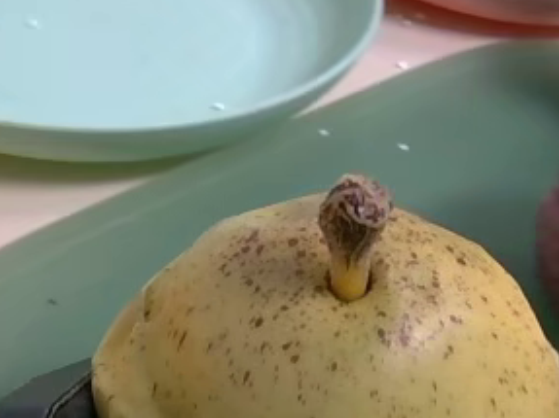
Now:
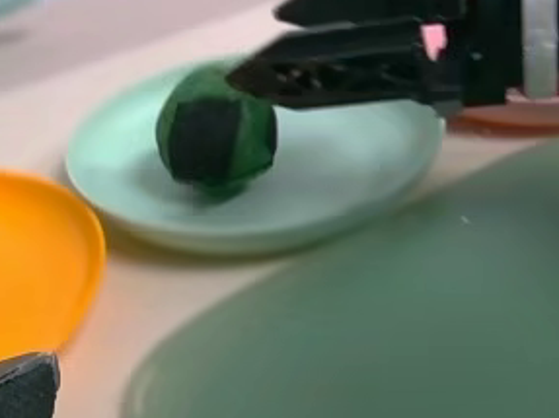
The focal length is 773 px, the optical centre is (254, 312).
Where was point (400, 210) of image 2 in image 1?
[290, 120]
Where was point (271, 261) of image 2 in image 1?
[88, 182]
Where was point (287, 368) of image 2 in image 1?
hidden
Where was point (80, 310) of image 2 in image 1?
out of view
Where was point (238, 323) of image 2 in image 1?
[27, 285]
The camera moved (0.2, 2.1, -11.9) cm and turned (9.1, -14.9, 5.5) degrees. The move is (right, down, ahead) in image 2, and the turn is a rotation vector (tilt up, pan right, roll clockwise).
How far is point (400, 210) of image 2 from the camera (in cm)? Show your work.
Match in image 1: (290, 120)
Lens distortion: small
Without the rotation = (290, 120) rotated by (-9.1, 14.9, -5.5) degrees = (481, 229)
Parallax in x = 481 - 400 = 81 px
Pixels from centre = 481 - 254 = 227 px
Depth = (focal length * move right - pixels from centre * move ahead) / parallax = (773 * 0.2 - 227 * (-11.9)) / 81 = (154.6 - (-2701.3)) / 81 = 2855.9 / 81 = 35.3 cm
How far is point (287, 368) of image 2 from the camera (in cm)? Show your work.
Match in image 1: hidden, so can't triangulate
Estimated depth ~ 28.1 cm
